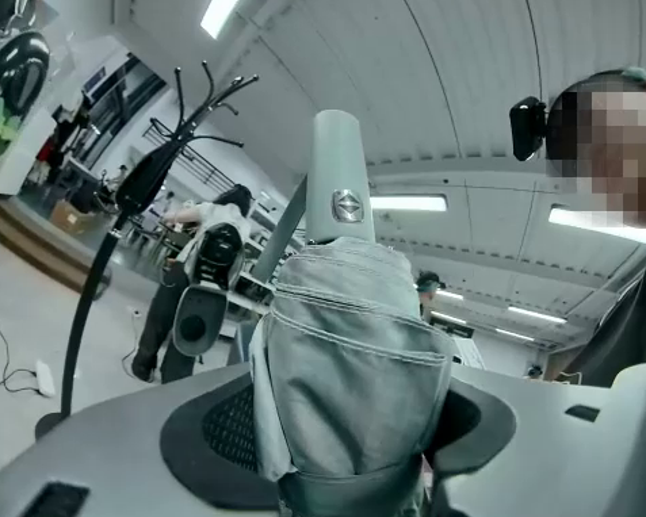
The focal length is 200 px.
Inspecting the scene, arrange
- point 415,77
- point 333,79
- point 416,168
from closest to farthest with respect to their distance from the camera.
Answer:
1. point 415,77
2. point 333,79
3. point 416,168

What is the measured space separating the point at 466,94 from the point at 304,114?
1898 millimetres

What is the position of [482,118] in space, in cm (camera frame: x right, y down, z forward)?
(137.6, -125.1, 127.9)

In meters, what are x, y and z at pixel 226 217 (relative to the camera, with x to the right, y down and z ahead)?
(-0.622, -0.263, 1.268)

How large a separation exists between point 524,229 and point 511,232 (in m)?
0.220

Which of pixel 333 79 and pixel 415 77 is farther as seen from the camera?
pixel 333 79

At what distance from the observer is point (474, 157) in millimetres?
1669

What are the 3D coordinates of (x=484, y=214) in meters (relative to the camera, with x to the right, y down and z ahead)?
(2.166, -0.602, 2.264)

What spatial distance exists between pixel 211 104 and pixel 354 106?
1805 millimetres

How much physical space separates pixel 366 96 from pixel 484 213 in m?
2.089

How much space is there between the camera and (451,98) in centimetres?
129.5

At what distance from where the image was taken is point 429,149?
1934mm

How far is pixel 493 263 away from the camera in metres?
2.944

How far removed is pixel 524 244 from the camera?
87.25 inches

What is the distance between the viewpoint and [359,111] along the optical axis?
1.947 meters

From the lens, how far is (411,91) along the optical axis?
4.730 feet

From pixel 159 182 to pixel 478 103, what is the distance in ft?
7.323

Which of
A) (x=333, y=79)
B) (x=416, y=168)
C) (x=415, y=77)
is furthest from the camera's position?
(x=416, y=168)

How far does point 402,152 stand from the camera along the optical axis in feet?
7.183

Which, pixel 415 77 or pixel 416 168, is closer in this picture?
pixel 415 77

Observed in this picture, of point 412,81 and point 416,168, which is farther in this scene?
point 416,168

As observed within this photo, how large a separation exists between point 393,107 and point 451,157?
0.836 meters

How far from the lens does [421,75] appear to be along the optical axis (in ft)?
4.099
